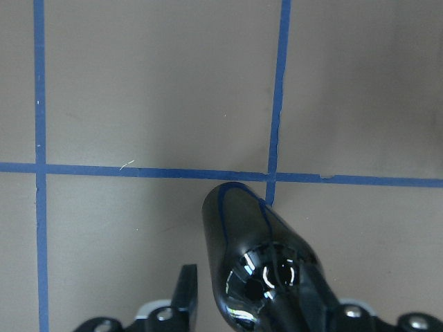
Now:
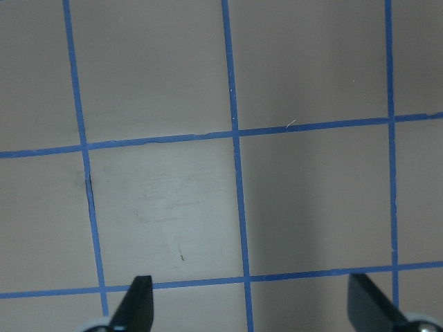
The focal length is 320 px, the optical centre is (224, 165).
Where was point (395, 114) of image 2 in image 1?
[278, 170]
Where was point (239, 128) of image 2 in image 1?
[48, 161]
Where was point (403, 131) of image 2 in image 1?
[286, 193]
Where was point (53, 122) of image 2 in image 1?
out of view
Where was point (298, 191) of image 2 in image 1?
[130, 261]
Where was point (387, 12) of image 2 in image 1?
[283, 23]
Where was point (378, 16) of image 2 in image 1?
[270, 27]
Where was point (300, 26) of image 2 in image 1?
[153, 22]
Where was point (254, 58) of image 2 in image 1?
[78, 58]
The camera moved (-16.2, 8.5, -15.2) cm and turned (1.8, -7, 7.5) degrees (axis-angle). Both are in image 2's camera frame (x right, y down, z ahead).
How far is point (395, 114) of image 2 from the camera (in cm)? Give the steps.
Match in image 1: (278, 170)
Lens distortion: small
Corrected for the turn = (278, 170) rotated by (-1.8, 7, -7.5) degrees = (320, 170)
Disparity in x = 320 - 395 = -75 px
Pixels from centre = 320 - 224 = 96 px
Depth = (focal length · move right - pixels from centre · move ahead) / disparity = (320 · (-16.2) - 96 · (-15.2)) / (-75) = (-5184 - (-1459.2)) / (-75) = -3724.8 / (-75) = 49.7 cm
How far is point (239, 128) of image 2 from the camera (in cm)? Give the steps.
Match in image 1: (48, 161)
Lens distortion: small
Corrected for the turn = (48, 161) rotated by (-1.8, 7, -7.5) degrees = (97, 190)
Disparity in x = 97 - 239 = -142 px
Pixels from centre = 97 - 224 = -127 px
Depth = (focal length · move right - pixels from centre · move ahead) / disparity = (320 · (-16.2) - (-127) · (-15.2)) / (-142) = (-5184 - 1930.4) / (-142) = -7114.4 / (-142) = 50.1 cm
